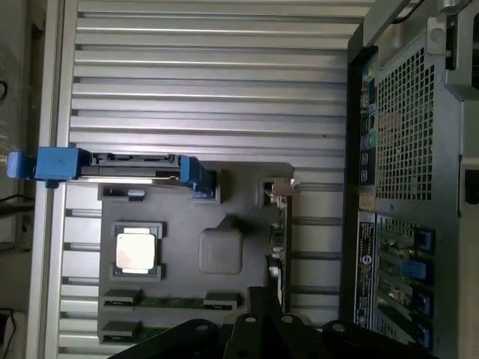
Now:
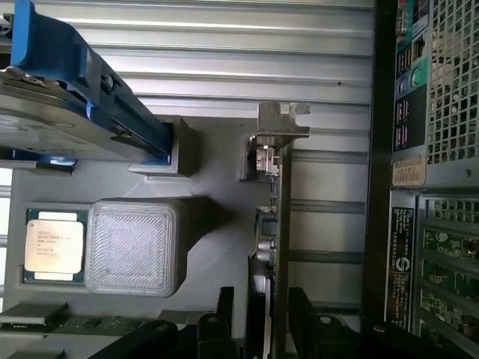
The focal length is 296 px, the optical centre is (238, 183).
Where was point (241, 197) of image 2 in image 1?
[258, 216]
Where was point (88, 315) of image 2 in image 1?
[156, 297]
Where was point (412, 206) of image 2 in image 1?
[373, 221]
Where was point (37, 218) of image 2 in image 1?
[122, 232]
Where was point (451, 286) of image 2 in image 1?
[398, 274]
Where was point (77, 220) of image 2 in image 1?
[150, 233]
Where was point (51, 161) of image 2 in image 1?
[131, 194]
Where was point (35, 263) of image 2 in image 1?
[123, 262]
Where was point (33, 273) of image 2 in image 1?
[121, 269]
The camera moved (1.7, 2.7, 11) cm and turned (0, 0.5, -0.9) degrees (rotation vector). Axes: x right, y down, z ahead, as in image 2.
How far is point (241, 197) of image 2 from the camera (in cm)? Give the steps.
Match in image 1: (258, 216)
Lens distortion: small
Without the rotation = (258, 216) rotated by (0, -0.5, 0.9) degrees = (255, 216)
Disparity in y = 216 - 197 = 19 px
Pixels from centre = 216 - 183 = 33 px
Depth = (focal length · move down - pixels from centre · move ahead) / disparity = (296 · 2.7 - 33 · 11) / 19 = (799.2 - 363) / 19 = 436.2 / 19 = 23.0 cm
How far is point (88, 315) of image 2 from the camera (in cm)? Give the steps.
Match in image 1: (156, 297)
Lens distortion: small
Without the rotation = (156, 297) rotated by (0, -0.5, 0.9) degrees = (151, 296)
Disparity in x = 151 - 88 = 63 px
Pixels from centre = 151 - 238 = -87 px
Depth = (focal length · move right - pixels from centre · move ahead) / disparity = (296 · 1.7 - (-87) · 11) / 63 = (503.2 - (-957)) / 63 = 1460.2 / 63 = 23.2 cm
